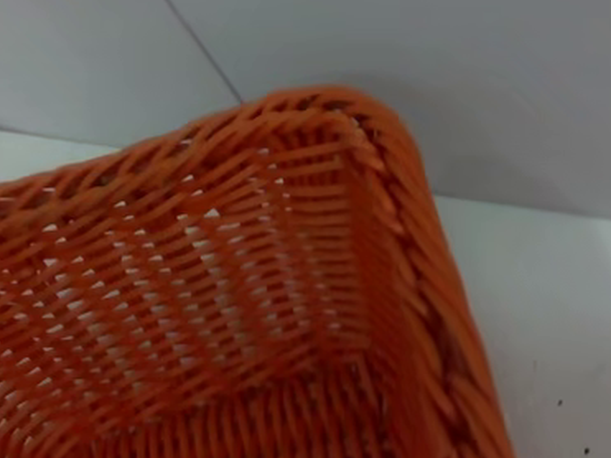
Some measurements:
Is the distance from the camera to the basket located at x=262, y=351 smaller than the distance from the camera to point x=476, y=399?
No.
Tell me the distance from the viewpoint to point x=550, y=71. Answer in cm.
~26.0 centimeters.
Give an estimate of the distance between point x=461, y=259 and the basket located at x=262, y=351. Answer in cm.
~7.2 centimeters.
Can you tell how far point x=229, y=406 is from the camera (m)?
~0.326 meters.
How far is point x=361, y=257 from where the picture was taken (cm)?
~28.2 centimeters.
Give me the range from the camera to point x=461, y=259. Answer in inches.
~12.9 inches.
